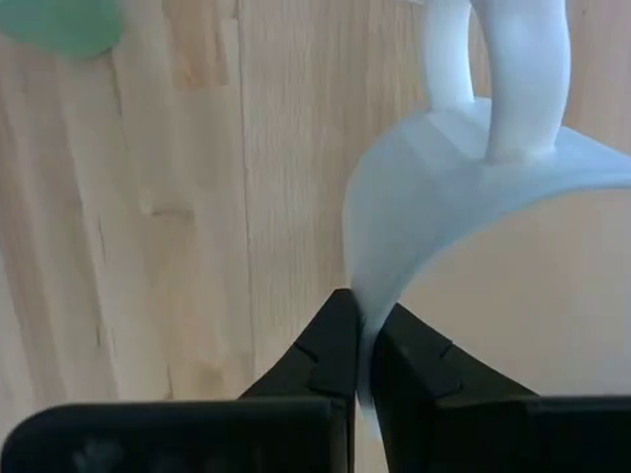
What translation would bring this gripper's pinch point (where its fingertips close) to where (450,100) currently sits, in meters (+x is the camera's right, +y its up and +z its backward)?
(0.025, 0.058, -0.013)

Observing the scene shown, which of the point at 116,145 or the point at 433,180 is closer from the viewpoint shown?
the point at 433,180

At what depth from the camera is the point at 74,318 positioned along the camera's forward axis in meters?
0.359

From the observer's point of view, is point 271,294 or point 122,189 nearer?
point 271,294

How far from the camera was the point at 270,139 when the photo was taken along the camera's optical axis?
0.637 feet

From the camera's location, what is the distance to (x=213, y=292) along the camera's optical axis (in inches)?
13.92

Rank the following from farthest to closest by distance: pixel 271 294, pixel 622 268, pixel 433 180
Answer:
1. pixel 271 294
2. pixel 622 268
3. pixel 433 180

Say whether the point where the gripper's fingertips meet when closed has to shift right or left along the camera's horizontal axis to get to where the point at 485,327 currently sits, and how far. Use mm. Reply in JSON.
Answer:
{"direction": "right", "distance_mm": 40}

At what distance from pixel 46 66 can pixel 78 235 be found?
135 millimetres

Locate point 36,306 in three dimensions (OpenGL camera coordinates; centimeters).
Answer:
(-23.0, -5.8, -35.9)

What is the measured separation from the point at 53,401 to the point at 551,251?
1.317ft

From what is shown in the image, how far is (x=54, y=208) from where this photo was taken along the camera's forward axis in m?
0.350

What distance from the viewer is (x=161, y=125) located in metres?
0.342

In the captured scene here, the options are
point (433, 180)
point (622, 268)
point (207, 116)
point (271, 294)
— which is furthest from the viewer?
point (207, 116)

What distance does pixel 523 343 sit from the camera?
0.437 ft

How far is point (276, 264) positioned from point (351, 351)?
12.9 centimetres

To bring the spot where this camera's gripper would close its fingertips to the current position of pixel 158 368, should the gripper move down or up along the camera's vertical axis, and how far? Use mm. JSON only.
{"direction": "down", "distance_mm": 92}

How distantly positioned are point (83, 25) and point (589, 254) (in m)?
0.324

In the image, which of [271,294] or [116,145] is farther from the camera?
[116,145]

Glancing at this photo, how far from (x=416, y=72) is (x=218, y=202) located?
8.05 inches

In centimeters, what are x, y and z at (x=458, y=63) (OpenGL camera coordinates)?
(3.9, 4.8, -11.7)

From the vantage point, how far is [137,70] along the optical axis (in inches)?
13.31

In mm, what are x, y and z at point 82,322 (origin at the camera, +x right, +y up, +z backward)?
(-193, -71, -359)

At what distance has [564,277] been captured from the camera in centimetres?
12.9

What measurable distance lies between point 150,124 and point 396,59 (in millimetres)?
226

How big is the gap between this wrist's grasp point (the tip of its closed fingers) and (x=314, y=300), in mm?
93

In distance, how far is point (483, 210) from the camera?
0.078 meters
